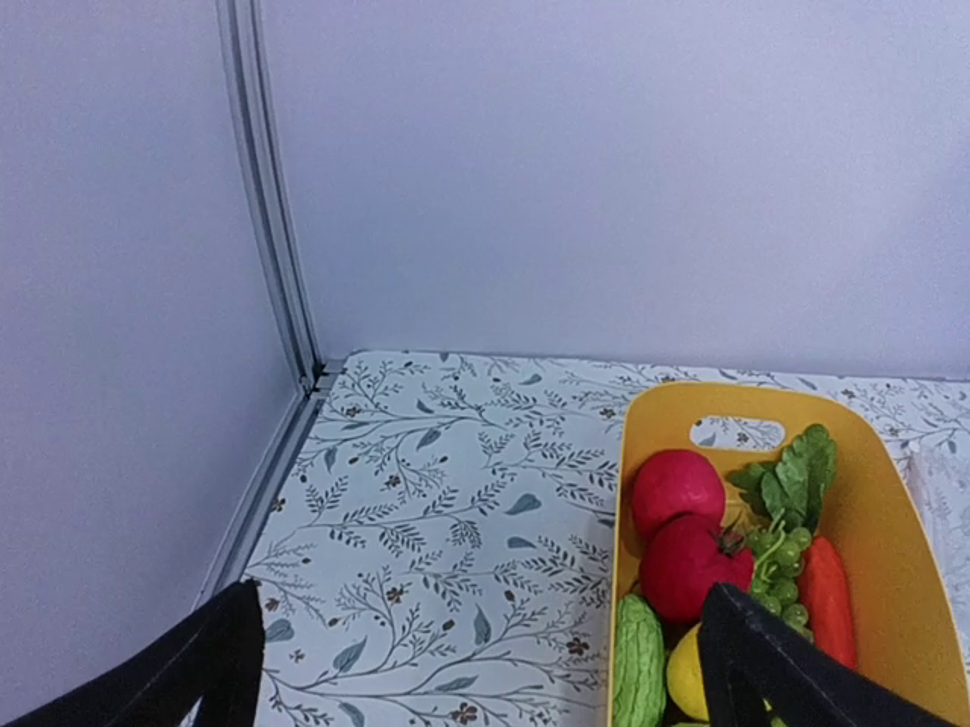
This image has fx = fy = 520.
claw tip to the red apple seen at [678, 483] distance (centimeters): 28.9
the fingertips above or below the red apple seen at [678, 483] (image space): below
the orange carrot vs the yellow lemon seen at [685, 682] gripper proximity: yellow lemon
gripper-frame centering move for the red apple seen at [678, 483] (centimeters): right 14.0; down 14.2
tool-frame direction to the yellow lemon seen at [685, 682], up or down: down
